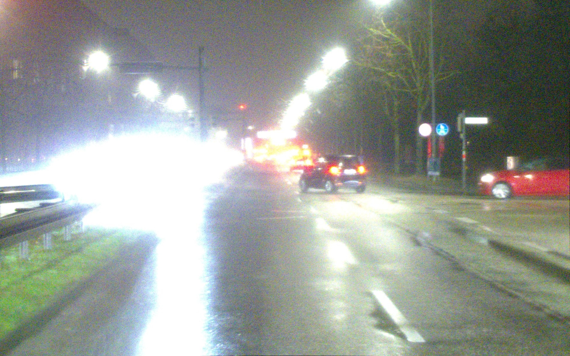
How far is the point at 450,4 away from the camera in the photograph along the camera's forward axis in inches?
2203

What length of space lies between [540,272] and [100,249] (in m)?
6.05

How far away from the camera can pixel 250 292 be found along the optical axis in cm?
1161

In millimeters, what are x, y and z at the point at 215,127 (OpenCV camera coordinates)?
(-2804, -1927, 42251)

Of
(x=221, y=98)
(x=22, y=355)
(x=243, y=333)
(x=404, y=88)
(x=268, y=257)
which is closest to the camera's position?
(x=22, y=355)

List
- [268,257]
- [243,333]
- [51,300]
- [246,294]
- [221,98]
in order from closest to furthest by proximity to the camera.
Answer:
1. [243,333]
2. [51,300]
3. [246,294]
4. [268,257]
5. [221,98]

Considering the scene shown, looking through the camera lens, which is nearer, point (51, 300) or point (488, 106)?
point (51, 300)

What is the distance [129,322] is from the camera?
9.57m

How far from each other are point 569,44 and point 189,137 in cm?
3443

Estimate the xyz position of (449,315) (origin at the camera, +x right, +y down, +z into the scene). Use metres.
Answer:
(1.64, 1.39, 10.07)

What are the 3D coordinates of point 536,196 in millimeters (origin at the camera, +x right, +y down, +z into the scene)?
(8071, 709, 32463)

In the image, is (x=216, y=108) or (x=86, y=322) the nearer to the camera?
(x=86, y=322)

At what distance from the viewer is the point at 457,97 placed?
172 ft

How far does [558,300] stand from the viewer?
10.9 metres

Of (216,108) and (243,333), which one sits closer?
(243,333)

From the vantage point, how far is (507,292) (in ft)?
37.8

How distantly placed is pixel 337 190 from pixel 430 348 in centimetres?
3146

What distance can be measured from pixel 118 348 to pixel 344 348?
1.83m

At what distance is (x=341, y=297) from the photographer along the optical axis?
37.0ft

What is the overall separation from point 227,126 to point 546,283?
3062 centimetres

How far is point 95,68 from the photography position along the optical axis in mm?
45639

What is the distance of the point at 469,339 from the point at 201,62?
3420 cm

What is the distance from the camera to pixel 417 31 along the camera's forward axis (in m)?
58.1
